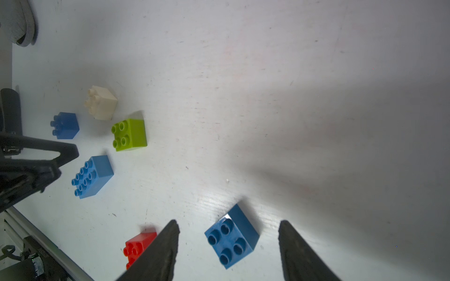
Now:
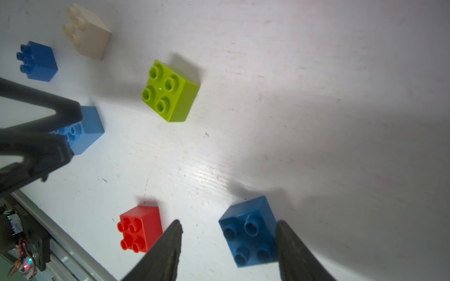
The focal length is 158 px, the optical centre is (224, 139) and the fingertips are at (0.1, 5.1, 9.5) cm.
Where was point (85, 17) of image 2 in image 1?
[100, 94]
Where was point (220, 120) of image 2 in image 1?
[195, 156]
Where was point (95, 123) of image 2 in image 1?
[106, 168]
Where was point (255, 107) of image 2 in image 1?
[216, 145]
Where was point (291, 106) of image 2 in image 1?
[238, 141]
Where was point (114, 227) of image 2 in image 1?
[121, 254]
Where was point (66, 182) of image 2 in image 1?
[83, 220]
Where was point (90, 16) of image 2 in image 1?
[103, 92]
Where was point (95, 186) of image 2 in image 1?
[106, 220]
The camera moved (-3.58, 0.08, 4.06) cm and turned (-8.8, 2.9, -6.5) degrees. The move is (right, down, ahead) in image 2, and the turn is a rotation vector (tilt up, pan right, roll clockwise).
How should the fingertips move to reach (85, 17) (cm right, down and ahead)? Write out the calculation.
Match in image 1: (100, 94)
Lens distortion: small, but non-square pixels can throw off triangulation
Depth by eye ≈ 14.4 cm
Right of the camera ≈ -12.8 cm
Down from the camera ≈ -10.5 cm
From the fingertips = (right, down, depth) − fingertips = (-12.8, -10.5, 14.4) − (0.1, 5.1, 9.5) = (-12.9, -15.6, 4.9) cm
Would closing now pinch that exact spot? no
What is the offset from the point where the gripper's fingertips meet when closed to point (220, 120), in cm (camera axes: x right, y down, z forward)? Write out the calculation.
Match in image 1: (195, 156)
Lens distortion: small
With the camera's turn undone = (195, 156) rotated by (8.8, -2.9, 6.5) degrees = (186, 128)
Parallax in x = 186 − 220 = -34 px
Pixels from centre = 186 − 224 = -38 px
Depth = (focal length × move right − pixels from centre × move ahead) ÷ parallax = (158 × (-3.58) − (-38) × 4.06) ÷ (-34) = (-565.64 − (-154.28)) ÷ (-34) = -411.36 ÷ (-34) = 12.1 cm
Right of the camera = (x − centre x) × depth ÷ focal length = (220 − 224) × 12.1 ÷ 158 = -0.3 cm
Down from the camera = (y − centre y) × depth ÷ focal length = (120 − 139) × 12.1 ÷ 158 = -1.5 cm
From the fingertips = (right, down, depth) − fingertips = (-0.3, -1.5, 12.1) − (0.1, 5.1, 9.5) = (-0.4, -6.6, 2.6) cm
Would closing now pinch that exact spot? no
